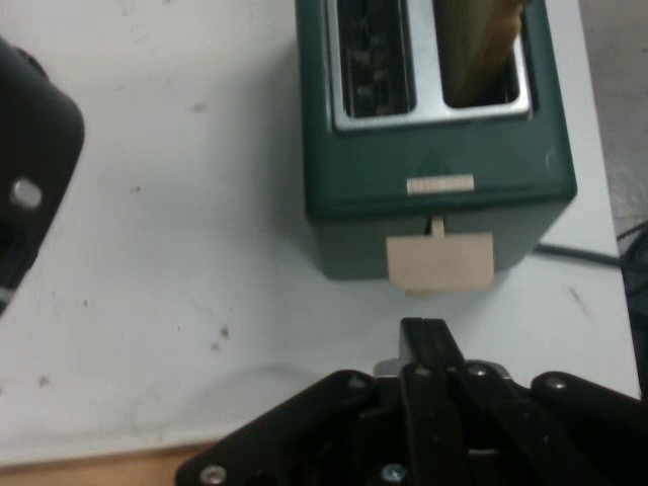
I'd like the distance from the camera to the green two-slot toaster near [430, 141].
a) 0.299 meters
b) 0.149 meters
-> a) 0.299 meters
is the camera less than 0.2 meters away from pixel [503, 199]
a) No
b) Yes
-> a) No
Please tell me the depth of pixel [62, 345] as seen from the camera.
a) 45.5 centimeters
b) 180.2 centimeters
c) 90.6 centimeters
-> a) 45.5 centimeters
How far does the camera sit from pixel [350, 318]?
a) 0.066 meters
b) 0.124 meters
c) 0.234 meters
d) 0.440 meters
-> d) 0.440 meters
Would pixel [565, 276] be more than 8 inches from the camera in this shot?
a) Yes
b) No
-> a) Yes
